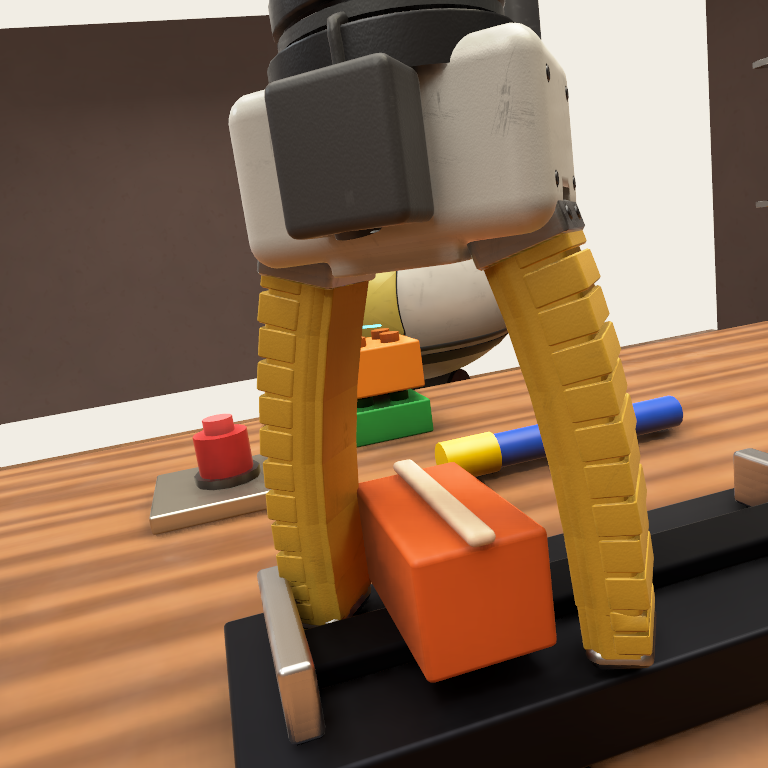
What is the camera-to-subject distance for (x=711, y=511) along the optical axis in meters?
0.280

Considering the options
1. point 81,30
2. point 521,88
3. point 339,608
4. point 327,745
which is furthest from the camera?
point 81,30

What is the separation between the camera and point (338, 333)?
0.205m

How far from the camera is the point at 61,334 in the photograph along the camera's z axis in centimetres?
497.7

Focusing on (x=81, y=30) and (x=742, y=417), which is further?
(x=81, y=30)

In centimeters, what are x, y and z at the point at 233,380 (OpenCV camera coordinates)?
(-120.9, -2.8, 537.0)

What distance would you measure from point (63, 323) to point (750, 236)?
4.539m

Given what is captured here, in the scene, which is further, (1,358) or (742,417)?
(1,358)

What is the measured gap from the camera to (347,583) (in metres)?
0.228

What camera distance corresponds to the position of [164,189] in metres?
5.009

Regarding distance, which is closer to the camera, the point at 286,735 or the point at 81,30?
the point at 286,735

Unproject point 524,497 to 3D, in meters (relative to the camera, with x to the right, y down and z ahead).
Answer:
(0.081, 0.065, 0.385)

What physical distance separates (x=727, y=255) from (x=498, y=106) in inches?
154.66

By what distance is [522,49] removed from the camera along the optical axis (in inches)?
5.89

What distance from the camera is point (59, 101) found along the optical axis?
473.3cm

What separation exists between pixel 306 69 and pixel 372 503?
0.426 feet

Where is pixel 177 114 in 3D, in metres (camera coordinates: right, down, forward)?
(-1.530, -1.996, 4.951)

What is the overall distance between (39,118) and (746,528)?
18.055 feet

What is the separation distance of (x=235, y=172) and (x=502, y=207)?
5340 millimetres

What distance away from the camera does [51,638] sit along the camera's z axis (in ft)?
0.988

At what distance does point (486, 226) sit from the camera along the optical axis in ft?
0.532

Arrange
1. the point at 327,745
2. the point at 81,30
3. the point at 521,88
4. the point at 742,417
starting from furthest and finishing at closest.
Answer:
1. the point at 81,30
2. the point at 742,417
3. the point at 327,745
4. the point at 521,88

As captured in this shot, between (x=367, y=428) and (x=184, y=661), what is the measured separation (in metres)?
0.275
